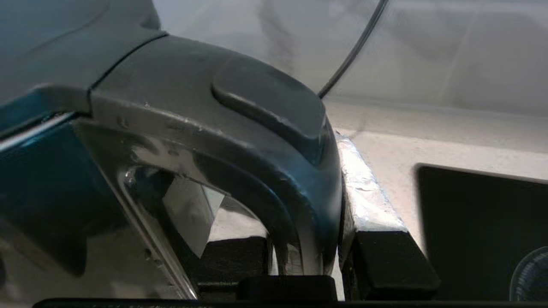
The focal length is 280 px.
How much distance separates the camera from pixel x=249, y=45?
Answer: about 0.336 metres
I'd like the distance from the camera to pixel x=345, y=49.
Answer: about 0.319 metres
What's the depth to pixel x=406, y=66?
Answer: about 0.320 metres
Estimate depth: pixel x=198, y=24.
Answer: about 0.328 metres
How far into the scene is pixel x=492, y=261, counting from the camera?
Answer: about 0.264 metres
camera to pixel x=396, y=79 distance pls
Answer: about 0.333 metres
Find the depth of pixel x=515, y=109.
Answer: about 0.331 metres
